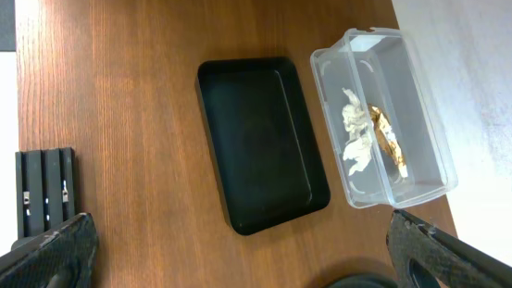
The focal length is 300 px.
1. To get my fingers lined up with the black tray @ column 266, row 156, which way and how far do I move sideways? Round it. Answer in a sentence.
The sideways correction needed to align the end effector with the black tray @ column 266, row 156 is 0.03m right.
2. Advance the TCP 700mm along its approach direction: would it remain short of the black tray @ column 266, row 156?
No.
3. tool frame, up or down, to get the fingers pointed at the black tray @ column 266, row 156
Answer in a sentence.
In the gripper frame, pointing straight at the black tray @ column 266, row 156 requires the gripper to move down.
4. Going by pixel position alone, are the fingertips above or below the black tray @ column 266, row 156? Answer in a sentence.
The fingertips appear below the black tray @ column 266, row 156 in the 2D image.
